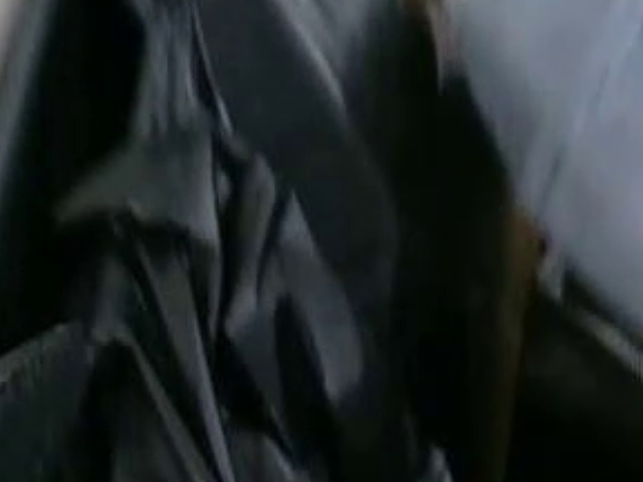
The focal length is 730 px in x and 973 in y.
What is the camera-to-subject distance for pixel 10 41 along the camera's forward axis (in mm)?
235

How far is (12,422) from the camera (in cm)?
9.8

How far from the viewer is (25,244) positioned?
22.3cm

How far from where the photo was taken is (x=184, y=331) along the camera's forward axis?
7.27 inches

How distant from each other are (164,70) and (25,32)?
0.043 m

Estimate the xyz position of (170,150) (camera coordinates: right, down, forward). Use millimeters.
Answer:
(-43, -19, 213)

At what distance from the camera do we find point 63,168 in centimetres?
23.3

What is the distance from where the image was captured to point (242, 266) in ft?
0.663

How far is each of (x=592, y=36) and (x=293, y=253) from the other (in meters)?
0.097

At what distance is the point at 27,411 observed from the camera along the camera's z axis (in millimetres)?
103

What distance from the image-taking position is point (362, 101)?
281 millimetres

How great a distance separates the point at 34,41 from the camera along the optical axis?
0.228 m

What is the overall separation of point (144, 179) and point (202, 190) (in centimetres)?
1.6

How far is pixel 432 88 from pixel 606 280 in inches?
4.66

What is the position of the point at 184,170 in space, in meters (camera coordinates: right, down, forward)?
(-0.038, -0.014, 0.205)

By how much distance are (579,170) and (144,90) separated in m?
0.134

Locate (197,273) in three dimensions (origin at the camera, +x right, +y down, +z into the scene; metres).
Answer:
(-0.033, 0.007, 0.192)
